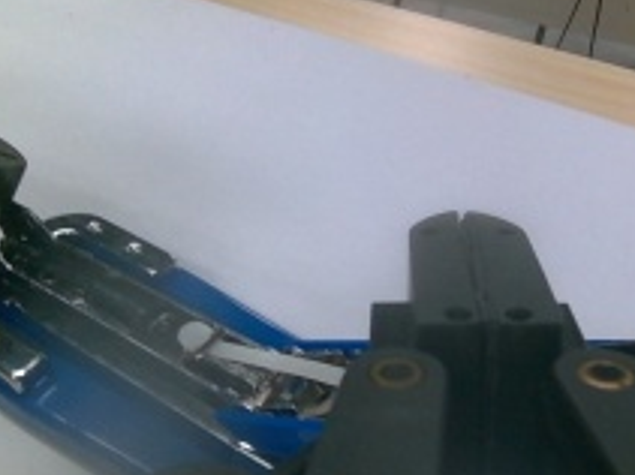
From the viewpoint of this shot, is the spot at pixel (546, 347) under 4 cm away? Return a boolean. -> False
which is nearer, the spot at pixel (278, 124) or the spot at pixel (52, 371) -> The spot at pixel (52, 371).
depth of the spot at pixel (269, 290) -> 20.9 cm.
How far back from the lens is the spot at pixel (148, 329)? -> 16.0 cm.
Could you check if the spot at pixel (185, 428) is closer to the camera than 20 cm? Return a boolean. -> True
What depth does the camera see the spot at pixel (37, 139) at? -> 27.8 cm.
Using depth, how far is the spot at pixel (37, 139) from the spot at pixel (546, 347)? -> 25.1 cm.
